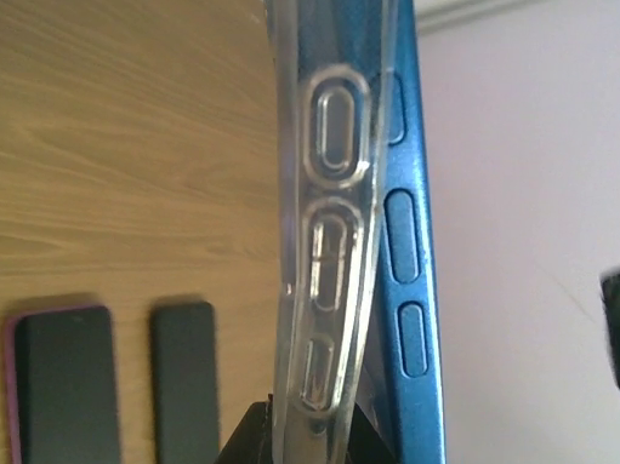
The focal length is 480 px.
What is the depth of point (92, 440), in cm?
30.0
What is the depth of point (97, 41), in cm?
33.9
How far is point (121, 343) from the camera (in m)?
0.337
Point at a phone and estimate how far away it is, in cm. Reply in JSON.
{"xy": [61, 384], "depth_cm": 28.4}
